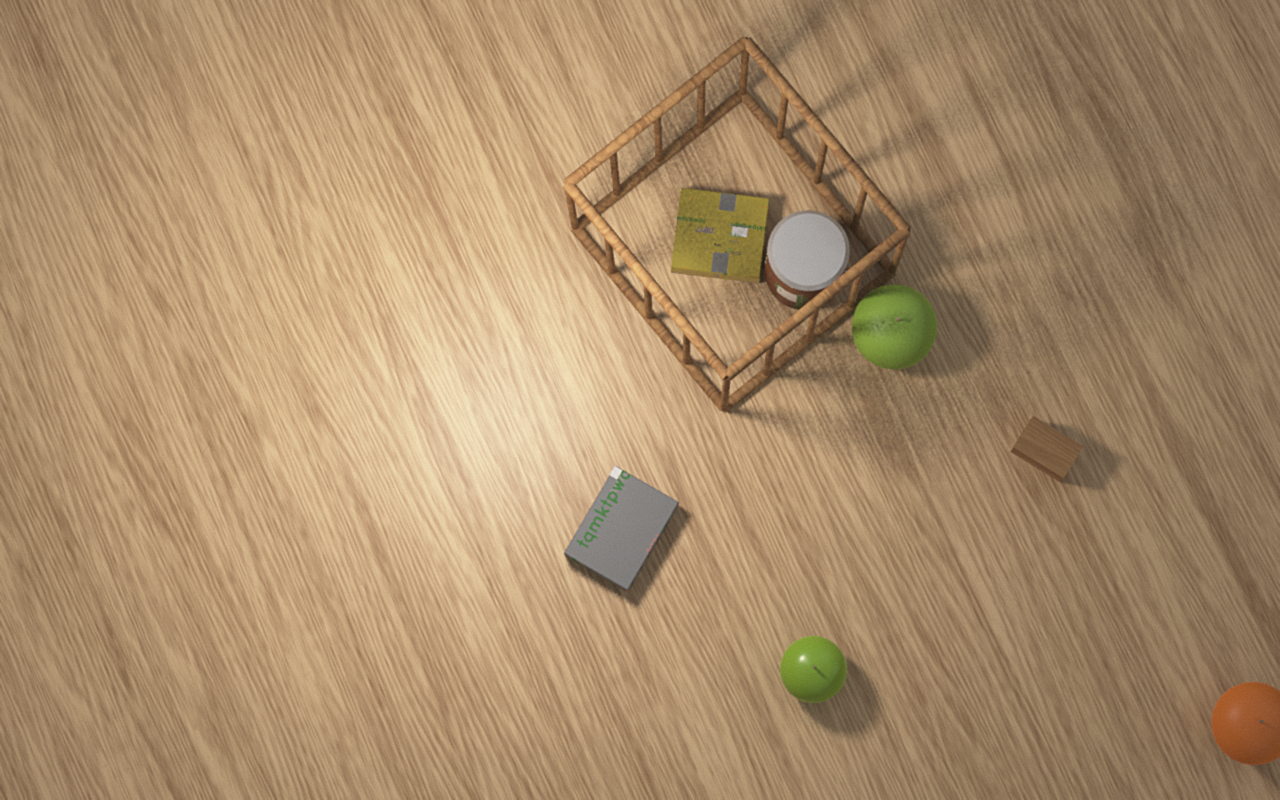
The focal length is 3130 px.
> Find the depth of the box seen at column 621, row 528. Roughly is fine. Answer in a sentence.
It's 2.9 m away.
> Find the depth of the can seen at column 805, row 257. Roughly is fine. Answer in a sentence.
It's 2.8 m away.
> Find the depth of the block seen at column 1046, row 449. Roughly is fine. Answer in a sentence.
It's 2.9 m away.
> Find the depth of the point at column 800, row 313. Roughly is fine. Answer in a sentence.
It's 2.7 m away.
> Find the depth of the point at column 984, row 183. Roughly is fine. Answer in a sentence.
It's 2.9 m away.
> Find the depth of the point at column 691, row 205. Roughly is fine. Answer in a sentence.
It's 2.9 m away.
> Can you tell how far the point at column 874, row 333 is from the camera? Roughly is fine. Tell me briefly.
Depth: 2.8 m.
